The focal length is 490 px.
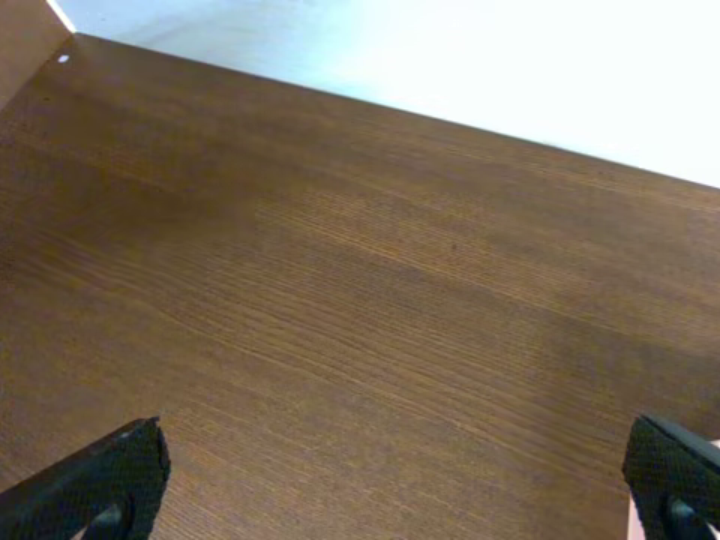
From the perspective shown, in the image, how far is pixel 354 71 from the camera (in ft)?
1.444

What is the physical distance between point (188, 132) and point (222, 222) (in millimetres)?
115

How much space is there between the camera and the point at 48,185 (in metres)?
0.473

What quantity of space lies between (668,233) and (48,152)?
563 millimetres

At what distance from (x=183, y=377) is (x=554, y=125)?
0.354 m

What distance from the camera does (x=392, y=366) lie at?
0.348 meters

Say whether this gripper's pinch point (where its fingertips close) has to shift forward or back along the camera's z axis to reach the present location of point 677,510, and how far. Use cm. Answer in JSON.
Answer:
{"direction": "back", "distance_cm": 1.7}

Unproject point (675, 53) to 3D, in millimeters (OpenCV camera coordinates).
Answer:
(207, -143, 300)

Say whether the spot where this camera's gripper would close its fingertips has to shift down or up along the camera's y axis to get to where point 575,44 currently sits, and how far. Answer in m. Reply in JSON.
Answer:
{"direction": "up", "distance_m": 0.191}

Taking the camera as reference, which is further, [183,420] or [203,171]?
[203,171]

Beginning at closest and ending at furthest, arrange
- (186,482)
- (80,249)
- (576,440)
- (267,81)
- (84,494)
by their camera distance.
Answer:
(84,494) → (576,440) → (186,482) → (80,249) → (267,81)

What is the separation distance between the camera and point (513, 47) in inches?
13.76

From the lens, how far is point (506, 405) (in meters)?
0.324

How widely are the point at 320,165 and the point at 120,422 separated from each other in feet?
0.836

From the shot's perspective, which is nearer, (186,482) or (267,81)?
(186,482)

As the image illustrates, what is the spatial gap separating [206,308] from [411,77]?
0.844ft

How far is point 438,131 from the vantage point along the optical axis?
1.437 ft

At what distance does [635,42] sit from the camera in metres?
0.306

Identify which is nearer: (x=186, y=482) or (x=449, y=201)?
(x=186, y=482)

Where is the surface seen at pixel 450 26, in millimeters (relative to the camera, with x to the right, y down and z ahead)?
(68, -182, 358)

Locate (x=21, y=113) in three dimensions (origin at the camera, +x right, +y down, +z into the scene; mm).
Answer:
(-343, -160, 523)

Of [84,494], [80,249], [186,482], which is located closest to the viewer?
[84,494]

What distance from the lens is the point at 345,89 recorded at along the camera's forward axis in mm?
466

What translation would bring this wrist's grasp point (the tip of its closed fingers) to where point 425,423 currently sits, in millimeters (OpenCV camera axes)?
(37, 70, 232)

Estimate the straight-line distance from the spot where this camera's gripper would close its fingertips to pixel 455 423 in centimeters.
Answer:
24.6

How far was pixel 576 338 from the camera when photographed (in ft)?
1.104

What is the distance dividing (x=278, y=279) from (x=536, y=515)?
9.73 inches
